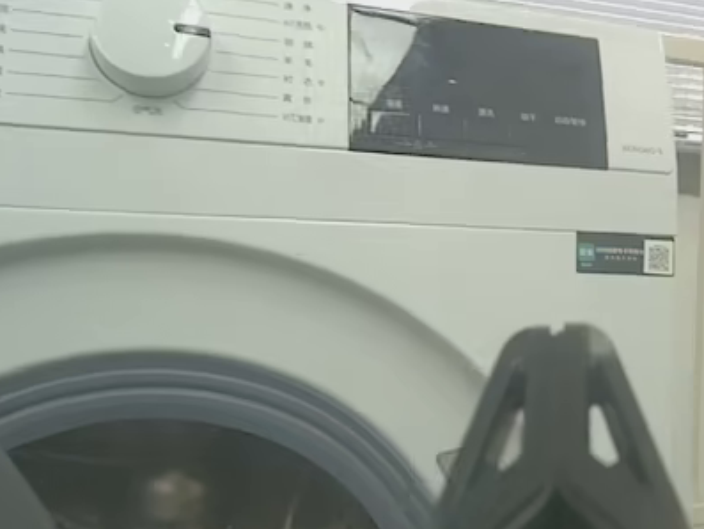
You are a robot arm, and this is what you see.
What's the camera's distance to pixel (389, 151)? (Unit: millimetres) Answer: Close to 479 mm.
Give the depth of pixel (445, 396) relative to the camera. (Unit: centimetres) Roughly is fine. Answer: It's about 50 cm away.
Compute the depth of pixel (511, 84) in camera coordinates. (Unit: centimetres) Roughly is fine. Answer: 50 cm, roughly.
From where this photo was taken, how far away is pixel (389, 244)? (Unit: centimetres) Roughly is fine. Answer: Maybe 48 cm.
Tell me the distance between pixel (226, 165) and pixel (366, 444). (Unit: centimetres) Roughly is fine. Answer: Around 17 cm.
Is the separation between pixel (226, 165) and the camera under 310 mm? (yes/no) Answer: no
